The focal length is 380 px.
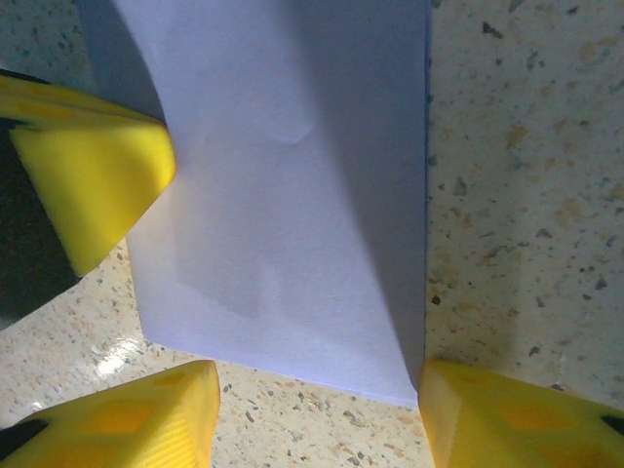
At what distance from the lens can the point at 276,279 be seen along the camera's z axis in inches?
4.10

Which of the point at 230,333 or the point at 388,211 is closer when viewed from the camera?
the point at 388,211

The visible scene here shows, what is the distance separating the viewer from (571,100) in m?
0.066

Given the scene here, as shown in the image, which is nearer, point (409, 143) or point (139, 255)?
point (409, 143)

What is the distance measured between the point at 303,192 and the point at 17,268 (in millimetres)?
63

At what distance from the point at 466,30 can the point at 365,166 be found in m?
0.032

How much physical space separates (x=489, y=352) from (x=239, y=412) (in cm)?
8.3

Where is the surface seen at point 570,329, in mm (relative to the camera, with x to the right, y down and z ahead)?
(51, 18, 75)

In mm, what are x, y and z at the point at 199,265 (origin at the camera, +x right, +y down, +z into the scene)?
(-35, 8, 116)

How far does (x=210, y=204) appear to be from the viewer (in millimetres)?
108

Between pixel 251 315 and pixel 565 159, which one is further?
pixel 251 315

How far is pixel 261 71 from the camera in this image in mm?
90

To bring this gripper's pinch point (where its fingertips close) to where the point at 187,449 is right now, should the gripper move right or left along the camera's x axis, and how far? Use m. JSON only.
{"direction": "left", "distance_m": 0.026}

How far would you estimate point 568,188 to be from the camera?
0.069 m

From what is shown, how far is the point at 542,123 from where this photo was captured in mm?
69

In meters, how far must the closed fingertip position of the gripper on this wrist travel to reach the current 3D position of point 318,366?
0.013

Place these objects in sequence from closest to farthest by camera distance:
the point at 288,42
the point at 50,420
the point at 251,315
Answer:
1. the point at 50,420
2. the point at 288,42
3. the point at 251,315

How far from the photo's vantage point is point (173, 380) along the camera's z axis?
3.13 inches

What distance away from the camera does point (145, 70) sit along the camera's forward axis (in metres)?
0.105

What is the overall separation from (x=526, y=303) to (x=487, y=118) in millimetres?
38

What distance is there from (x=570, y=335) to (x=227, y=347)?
9.1 cm

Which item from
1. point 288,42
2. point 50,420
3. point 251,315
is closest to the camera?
point 50,420

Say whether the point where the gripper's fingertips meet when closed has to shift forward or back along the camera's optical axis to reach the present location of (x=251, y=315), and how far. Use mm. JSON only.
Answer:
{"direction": "forward", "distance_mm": 19}

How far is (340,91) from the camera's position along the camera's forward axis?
0.083 metres

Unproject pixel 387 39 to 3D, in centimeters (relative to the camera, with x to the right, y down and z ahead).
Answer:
(1.5, -4.0, 7.6)

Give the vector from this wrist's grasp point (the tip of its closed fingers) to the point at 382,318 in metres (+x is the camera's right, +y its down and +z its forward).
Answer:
(0.016, -0.015, 0.000)

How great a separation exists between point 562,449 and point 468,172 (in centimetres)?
5.0
